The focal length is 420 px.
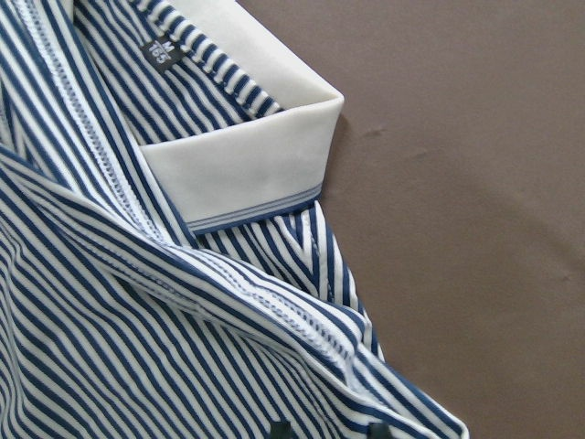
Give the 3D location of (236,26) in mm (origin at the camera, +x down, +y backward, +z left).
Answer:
(-81, -179, 24)

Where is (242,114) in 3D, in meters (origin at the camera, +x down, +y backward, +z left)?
(-0.044, -0.178, 0.022)

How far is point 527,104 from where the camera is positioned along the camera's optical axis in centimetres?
16.4

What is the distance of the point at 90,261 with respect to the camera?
186mm

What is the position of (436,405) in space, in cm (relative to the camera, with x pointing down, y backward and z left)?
(6.6, -14.9, -5.1)

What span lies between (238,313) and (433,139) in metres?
0.10

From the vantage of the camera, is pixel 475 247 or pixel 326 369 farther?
pixel 475 247

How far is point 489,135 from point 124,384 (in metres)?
0.19

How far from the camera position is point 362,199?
6.93 inches

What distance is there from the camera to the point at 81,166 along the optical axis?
0.18m

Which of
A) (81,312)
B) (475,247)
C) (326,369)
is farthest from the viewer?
(81,312)

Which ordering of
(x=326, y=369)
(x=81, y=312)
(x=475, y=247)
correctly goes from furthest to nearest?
1. (x=81, y=312)
2. (x=475, y=247)
3. (x=326, y=369)

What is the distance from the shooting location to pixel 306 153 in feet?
0.56

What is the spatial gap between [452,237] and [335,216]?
4.8 cm

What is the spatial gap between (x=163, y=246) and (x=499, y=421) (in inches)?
5.90

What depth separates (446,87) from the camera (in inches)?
6.67

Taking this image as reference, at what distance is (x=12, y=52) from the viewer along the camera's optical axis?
0.590ft

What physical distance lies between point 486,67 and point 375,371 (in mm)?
125

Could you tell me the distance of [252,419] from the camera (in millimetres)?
179

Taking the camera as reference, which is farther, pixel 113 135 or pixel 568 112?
pixel 113 135

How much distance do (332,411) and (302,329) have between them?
0.03 m

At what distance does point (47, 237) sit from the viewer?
0.618 ft
